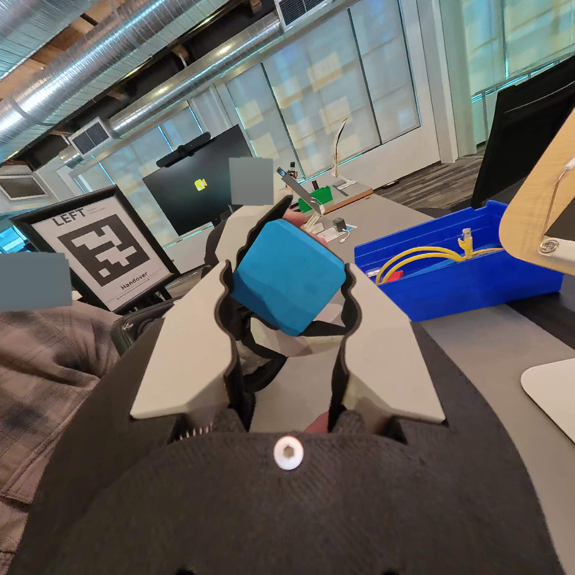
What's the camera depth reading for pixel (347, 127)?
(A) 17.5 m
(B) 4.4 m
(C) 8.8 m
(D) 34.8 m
B

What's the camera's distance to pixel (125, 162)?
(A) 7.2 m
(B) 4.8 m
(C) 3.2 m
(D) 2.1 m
B

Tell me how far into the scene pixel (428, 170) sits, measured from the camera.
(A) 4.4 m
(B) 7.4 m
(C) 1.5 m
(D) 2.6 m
A

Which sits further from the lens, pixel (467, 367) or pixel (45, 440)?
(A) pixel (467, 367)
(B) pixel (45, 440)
A

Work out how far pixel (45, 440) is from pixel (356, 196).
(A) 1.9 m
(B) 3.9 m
A

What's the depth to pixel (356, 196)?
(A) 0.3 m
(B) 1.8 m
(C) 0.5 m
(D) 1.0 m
B

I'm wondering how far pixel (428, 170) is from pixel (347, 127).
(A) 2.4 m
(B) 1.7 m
B

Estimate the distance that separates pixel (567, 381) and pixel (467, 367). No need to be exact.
0.1 m

